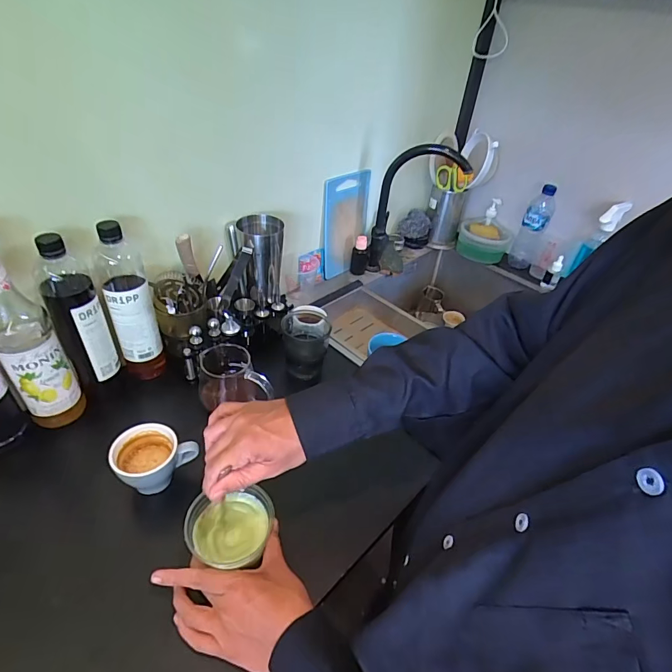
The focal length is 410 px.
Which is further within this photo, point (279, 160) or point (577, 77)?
point (577, 77)

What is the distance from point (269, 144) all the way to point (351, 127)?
16.6 centimetres

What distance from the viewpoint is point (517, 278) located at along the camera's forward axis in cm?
117.2

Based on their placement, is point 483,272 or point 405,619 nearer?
point 405,619

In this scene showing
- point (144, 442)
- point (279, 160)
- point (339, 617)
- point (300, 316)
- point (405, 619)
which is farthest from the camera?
point (279, 160)

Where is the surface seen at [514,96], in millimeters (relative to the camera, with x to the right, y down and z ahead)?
(484, -653, 1108)

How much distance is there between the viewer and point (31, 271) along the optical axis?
54.0 centimetres

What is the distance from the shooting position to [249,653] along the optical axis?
41.7cm

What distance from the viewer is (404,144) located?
39.86 inches

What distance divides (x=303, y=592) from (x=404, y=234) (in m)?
0.965

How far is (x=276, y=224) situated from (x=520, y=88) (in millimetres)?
834

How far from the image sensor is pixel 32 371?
0.555 meters

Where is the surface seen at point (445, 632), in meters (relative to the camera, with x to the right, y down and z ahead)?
(0.077, 0.209, 0.287)

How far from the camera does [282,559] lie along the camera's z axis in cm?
48.6

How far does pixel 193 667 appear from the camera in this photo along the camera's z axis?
0.432 meters

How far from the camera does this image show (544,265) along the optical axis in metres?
1.172

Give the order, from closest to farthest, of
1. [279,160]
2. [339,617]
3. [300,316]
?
[339,617]
[300,316]
[279,160]

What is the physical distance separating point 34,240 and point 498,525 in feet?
1.981

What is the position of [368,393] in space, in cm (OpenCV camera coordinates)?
(3.4, 6.0, 42.9)

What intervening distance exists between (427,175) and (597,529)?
42.55 inches

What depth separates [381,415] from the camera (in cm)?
42.9

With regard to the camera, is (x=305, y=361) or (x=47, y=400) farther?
(x=305, y=361)

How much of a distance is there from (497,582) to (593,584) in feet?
0.254
